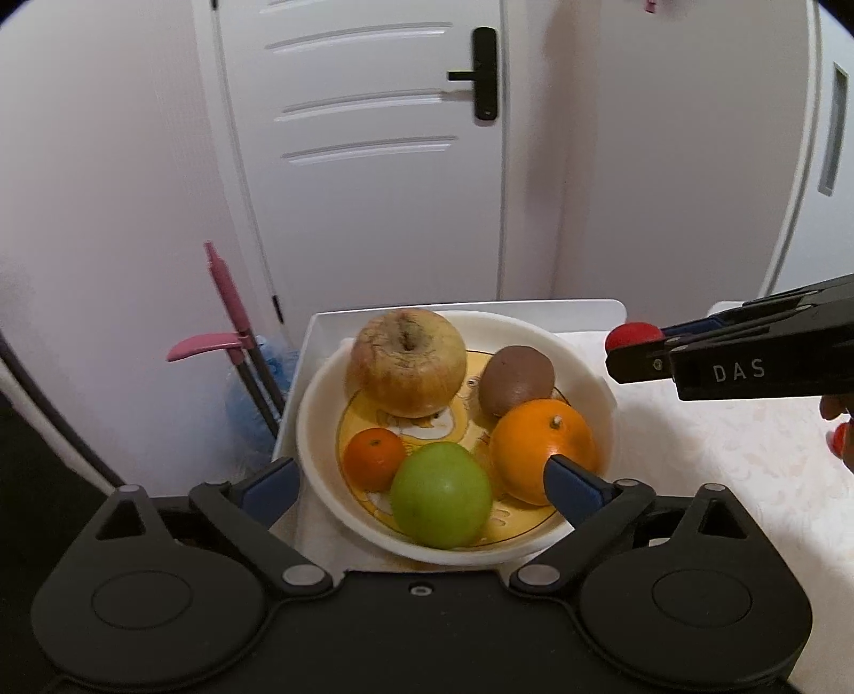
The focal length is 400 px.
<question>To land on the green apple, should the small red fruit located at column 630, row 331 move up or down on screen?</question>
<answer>Down</answer>
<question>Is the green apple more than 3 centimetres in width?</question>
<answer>Yes</answer>
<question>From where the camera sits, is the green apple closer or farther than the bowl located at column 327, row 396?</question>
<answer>Closer</answer>
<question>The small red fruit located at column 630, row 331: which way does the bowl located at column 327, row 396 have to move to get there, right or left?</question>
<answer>Right</answer>
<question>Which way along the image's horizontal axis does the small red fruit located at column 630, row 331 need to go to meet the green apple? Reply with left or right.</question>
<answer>Left</answer>
